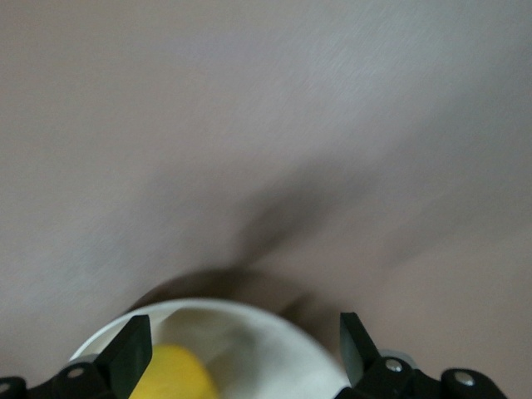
### What 3D move, in the hand's own frame, puts the fingertips on the lemon?
Options: 41mm to the left / 40mm down / 13mm forward | 41mm to the left / 40mm up / 13mm forward | 41mm to the right / 40mm up / 13mm forward | 41mm to the right / 40mm down / 13mm forward
41mm to the left / 40mm down / 13mm forward

